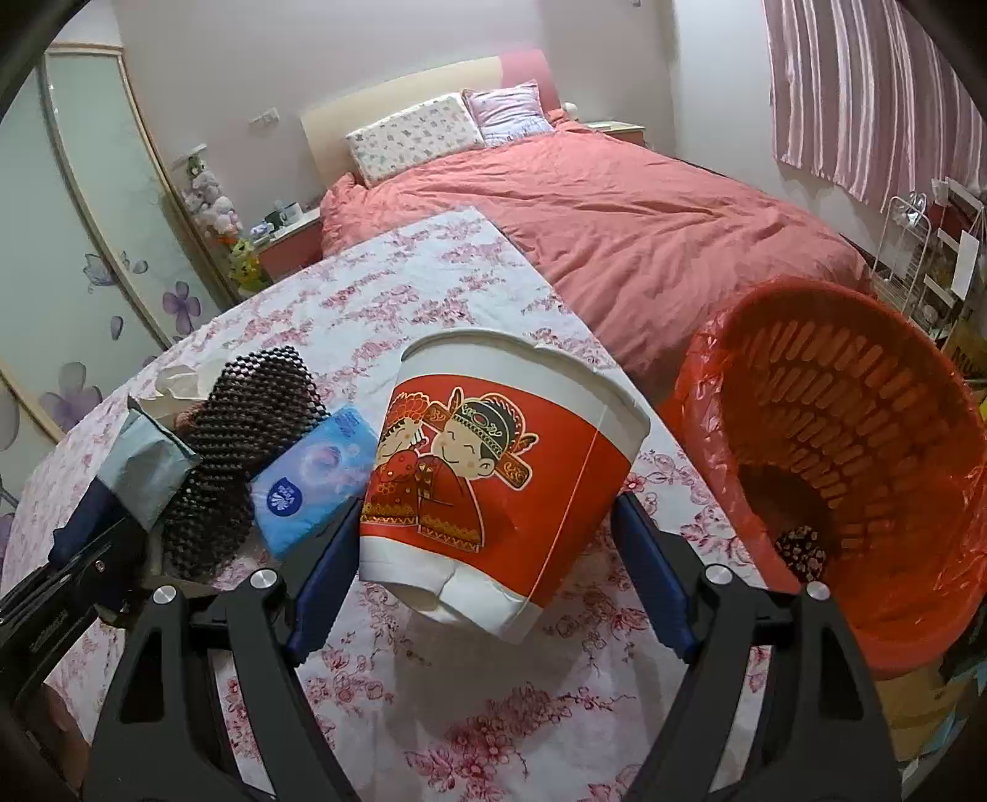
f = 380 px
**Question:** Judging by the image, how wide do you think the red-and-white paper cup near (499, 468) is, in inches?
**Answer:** 2.7 in

